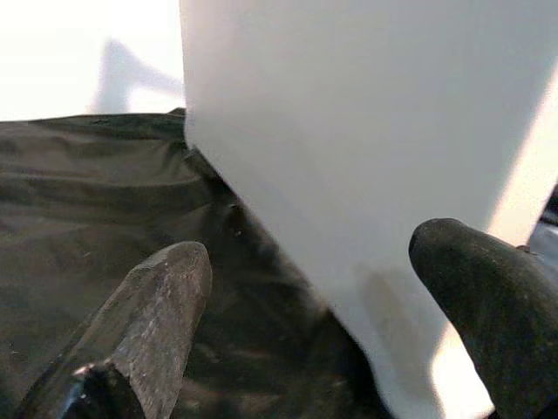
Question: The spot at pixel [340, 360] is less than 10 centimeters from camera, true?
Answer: No.

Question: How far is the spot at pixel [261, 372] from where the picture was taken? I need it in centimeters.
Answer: 21.6

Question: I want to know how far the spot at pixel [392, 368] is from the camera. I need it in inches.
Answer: 7.7

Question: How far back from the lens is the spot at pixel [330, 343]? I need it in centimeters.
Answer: 23.8

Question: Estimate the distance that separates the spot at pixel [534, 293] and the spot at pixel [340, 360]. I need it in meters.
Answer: 0.186

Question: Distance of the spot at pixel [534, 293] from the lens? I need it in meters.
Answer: 0.063

